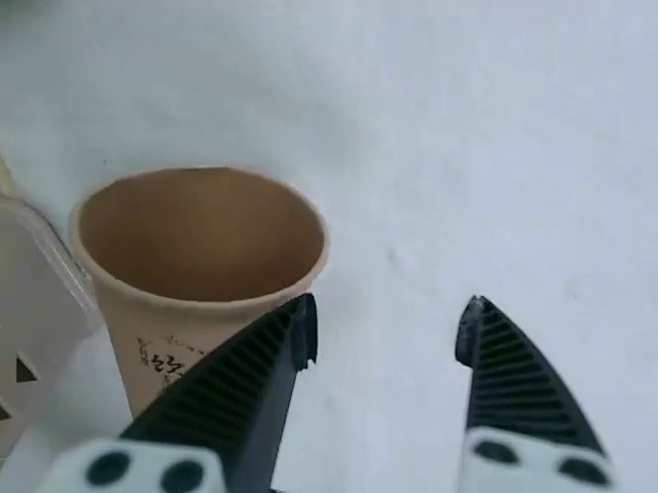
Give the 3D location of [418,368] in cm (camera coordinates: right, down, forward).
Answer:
(4.5, 6.1, 22.2)

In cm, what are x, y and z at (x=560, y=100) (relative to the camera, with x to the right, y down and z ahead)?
(7.9, -4.6, 15.6)

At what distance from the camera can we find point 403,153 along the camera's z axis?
16.9cm

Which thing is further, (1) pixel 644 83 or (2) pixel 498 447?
(1) pixel 644 83

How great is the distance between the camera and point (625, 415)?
23.0 cm

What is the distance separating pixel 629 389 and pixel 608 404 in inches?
0.48

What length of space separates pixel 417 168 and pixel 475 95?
0.102 ft

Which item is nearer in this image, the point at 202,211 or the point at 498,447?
the point at 498,447

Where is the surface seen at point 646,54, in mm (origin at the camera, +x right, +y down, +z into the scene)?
(102, -59, 147)

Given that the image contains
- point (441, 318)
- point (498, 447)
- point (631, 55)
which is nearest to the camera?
point (498, 447)

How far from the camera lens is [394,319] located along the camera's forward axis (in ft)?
0.683

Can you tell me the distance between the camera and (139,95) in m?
0.166

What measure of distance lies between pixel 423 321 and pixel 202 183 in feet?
0.367

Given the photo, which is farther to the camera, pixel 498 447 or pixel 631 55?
pixel 631 55

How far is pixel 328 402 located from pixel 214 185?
12.4 centimetres

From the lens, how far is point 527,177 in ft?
0.556

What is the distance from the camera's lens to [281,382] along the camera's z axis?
4.28 inches

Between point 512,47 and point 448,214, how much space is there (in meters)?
0.061

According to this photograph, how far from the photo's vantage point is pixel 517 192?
0.173m

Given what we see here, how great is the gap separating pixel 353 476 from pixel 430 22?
228 millimetres

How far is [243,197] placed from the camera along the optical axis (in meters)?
0.181

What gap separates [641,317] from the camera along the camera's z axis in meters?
0.198

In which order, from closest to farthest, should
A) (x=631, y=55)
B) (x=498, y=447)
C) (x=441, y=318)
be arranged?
(x=498, y=447) → (x=631, y=55) → (x=441, y=318)
